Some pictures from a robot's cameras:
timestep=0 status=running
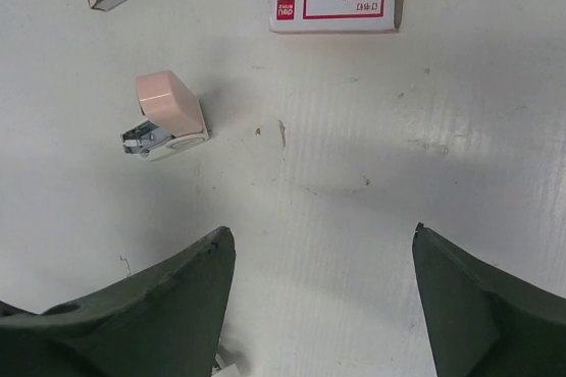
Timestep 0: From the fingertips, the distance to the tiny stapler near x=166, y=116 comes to 10 centimeters.
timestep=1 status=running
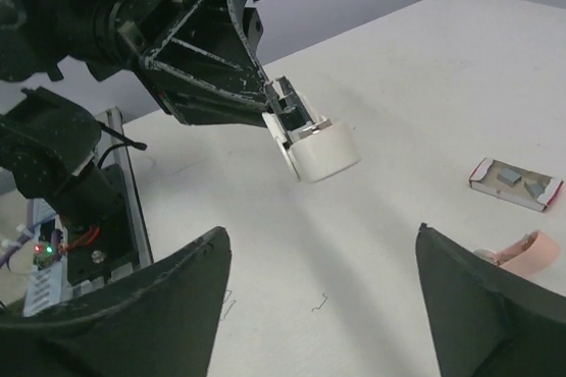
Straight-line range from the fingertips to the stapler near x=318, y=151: 5 centimeters.
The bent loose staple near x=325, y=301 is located 19 centimeters from the end effector's fingertips.
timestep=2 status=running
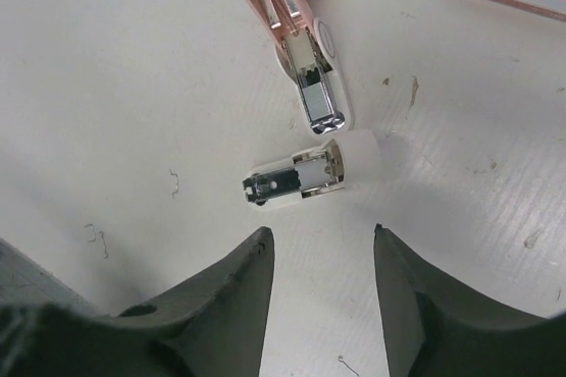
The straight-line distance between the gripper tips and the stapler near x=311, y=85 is 10 centimeters.
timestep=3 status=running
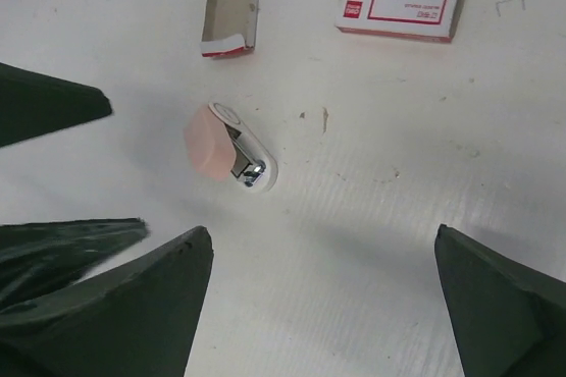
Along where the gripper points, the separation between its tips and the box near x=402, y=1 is 13 centimeters.
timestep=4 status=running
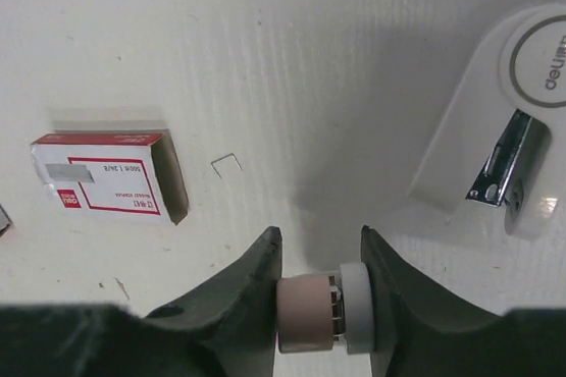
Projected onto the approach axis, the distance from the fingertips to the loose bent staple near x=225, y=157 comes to 3 centimeters.
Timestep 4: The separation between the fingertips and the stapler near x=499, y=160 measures 7 centimeters.
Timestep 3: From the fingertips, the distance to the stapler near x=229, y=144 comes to 12 centimeters.
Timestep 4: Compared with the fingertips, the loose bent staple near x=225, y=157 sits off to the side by 4 centimeters left.
